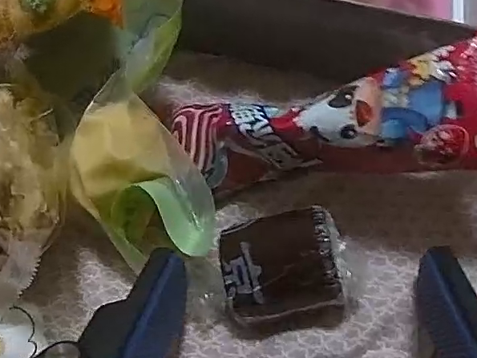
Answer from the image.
If sunlight bounced off a mirror at the red candy packet at column 391, row 115 and landed on the brown wrapped cake at column 283, row 267, which way in the frame would the reflected light travel, right or left?

left

Suppose the red candy packet at column 391, row 115 and a cup placed at the exact middle of the image trade positions. Which way does the red candy packet at column 391, row 115 travel, left or right?

left

